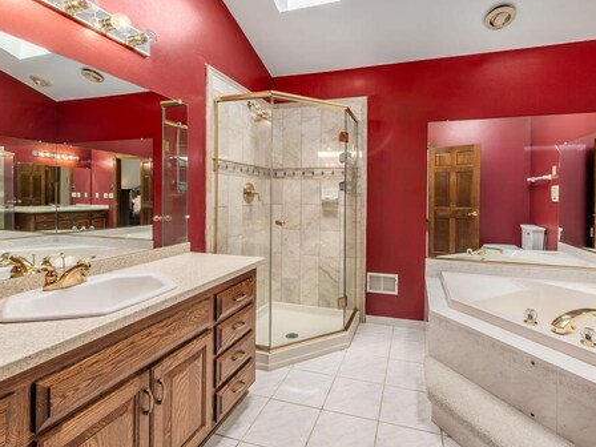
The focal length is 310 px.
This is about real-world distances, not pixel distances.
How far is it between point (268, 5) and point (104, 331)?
2454mm

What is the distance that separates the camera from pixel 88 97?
1.67 metres

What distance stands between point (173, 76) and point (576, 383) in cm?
266

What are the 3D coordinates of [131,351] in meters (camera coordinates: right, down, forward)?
(-0.56, 0.43, 1.19)

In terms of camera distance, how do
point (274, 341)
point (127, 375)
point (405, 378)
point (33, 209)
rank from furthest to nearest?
1. point (274, 341)
2. point (405, 378)
3. point (33, 209)
4. point (127, 375)

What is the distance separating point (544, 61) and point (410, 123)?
1134 mm

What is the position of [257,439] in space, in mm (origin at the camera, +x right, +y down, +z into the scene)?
(-185, 1083, 1724)

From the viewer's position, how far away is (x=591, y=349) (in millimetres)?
1234

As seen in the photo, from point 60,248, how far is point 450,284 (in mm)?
2322

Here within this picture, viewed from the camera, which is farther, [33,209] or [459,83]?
[459,83]

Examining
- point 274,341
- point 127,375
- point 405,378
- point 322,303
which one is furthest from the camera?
point 322,303

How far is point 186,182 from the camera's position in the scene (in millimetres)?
2283

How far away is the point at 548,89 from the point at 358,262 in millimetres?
2162

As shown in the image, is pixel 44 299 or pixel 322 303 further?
pixel 322 303

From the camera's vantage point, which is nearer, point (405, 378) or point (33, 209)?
point (33, 209)

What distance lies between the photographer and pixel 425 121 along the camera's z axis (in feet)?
8.70

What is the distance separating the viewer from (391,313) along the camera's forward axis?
2.94 meters

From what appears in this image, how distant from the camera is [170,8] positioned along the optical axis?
2.05 m

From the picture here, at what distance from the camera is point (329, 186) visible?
305 centimetres

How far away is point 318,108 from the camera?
2.96 meters

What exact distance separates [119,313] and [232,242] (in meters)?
1.61

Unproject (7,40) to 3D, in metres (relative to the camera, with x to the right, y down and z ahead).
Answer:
(-1.17, -0.76, 1.37)

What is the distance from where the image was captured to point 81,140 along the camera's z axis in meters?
1.70
